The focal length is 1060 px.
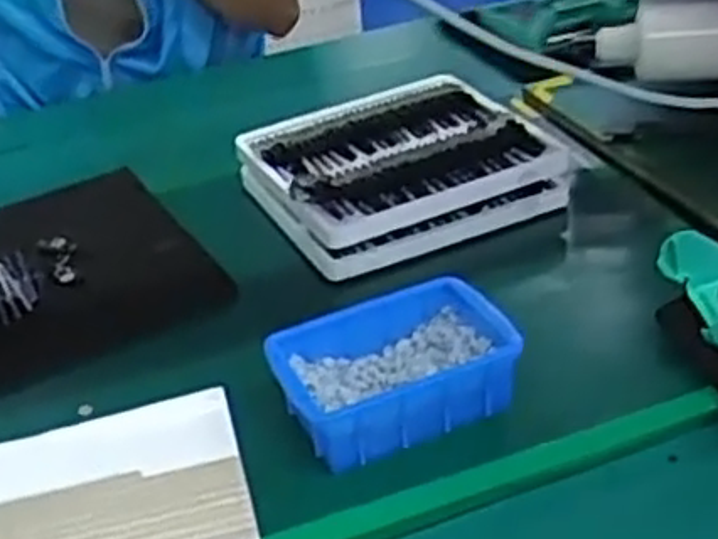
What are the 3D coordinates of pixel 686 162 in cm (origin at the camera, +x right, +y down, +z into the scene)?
(30.1, -9.8, 98.2)

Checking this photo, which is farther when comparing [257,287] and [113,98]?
[113,98]

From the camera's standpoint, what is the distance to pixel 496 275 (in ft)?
2.730

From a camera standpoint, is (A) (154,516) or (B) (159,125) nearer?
(A) (154,516)

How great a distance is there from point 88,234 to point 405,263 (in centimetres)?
27.0

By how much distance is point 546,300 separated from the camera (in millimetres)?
790

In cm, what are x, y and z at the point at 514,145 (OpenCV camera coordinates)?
(13.1, -10.4, 89.4)

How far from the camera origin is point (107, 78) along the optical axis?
132.8cm

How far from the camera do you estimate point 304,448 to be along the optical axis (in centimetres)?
66.2

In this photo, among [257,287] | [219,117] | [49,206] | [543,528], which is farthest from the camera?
[219,117]

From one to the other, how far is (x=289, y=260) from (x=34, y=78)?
0.621 metres

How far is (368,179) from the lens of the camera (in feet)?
2.796

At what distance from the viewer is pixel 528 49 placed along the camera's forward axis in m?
1.147

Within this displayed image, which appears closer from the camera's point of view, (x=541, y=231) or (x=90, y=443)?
(x=90, y=443)

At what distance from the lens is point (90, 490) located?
0.658 meters

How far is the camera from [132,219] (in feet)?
2.989

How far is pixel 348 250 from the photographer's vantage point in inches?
32.17

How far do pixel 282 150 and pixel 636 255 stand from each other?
1.010ft

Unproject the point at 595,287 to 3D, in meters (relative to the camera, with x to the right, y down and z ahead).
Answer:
(0.180, 0.014, 0.806)

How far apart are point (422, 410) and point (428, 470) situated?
0.124ft

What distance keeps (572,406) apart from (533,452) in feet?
0.167

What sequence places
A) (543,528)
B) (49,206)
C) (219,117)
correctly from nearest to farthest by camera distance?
(543,528), (49,206), (219,117)

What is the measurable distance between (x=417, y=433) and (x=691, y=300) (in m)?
0.227
